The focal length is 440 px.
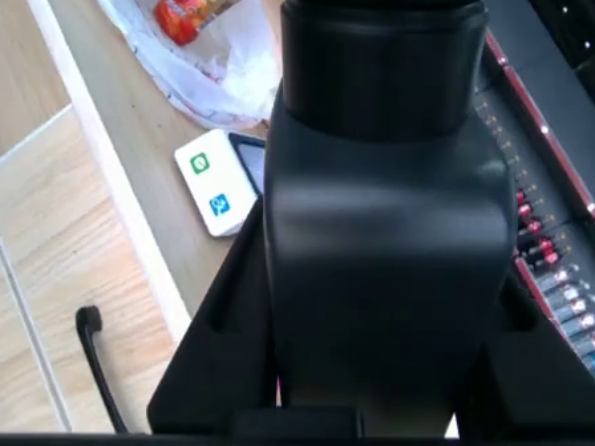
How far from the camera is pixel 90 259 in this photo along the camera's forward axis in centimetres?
37.3

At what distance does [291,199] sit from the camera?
6.2cm

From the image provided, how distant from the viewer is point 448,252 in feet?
0.201

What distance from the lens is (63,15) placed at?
0.399 metres

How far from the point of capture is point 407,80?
6.0cm

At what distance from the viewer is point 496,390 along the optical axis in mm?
70

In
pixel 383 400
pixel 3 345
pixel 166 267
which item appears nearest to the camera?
pixel 383 400

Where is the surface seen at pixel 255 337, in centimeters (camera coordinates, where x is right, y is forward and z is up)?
(-0.7, 8.1, -2.1)

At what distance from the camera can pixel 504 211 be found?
0.198ft

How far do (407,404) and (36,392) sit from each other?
421 millimetres

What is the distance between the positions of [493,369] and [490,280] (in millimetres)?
19

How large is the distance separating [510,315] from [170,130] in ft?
1.420

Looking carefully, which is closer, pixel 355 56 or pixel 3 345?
pixel 355 56

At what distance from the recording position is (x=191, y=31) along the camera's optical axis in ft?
1.963

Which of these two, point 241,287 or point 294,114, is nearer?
point 294,114

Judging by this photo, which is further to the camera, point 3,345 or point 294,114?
point 3,345

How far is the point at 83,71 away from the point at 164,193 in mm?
122

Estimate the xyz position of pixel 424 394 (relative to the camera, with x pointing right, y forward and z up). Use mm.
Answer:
(24, 81, -33)

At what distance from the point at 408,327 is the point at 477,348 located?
14 millimetres

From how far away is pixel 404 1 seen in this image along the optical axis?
2.20 inches

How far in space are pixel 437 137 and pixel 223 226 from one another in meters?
0.357

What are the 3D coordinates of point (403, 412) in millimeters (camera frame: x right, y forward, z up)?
(21, 85, -37)

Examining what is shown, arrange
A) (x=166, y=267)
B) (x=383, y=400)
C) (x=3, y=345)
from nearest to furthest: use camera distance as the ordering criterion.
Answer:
(x=383, y=400) → (x=166, y=267) → (x=3, y=345)
